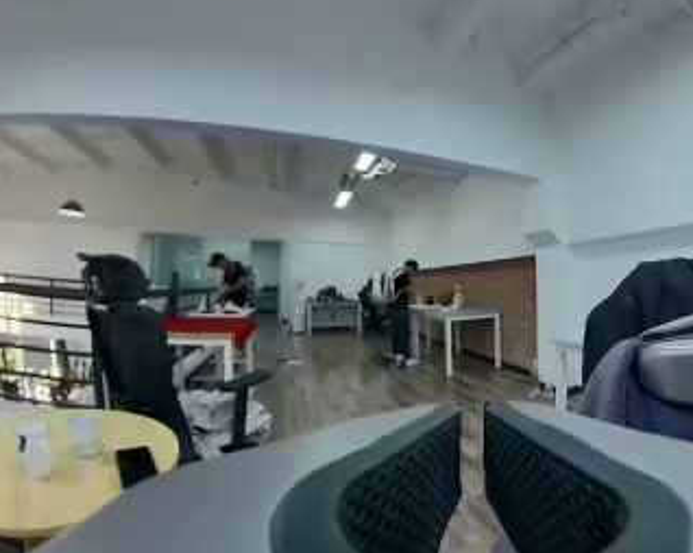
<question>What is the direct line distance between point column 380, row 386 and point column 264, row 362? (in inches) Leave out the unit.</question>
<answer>73.6</answer>
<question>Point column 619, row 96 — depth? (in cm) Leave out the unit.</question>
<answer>174.1</answer>
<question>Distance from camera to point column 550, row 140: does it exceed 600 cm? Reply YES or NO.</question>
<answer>NO</answer>
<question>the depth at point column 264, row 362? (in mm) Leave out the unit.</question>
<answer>4687</answer>
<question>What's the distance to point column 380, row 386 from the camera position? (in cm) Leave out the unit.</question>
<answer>350.9</answer>
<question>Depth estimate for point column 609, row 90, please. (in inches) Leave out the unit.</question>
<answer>72.3</answer>
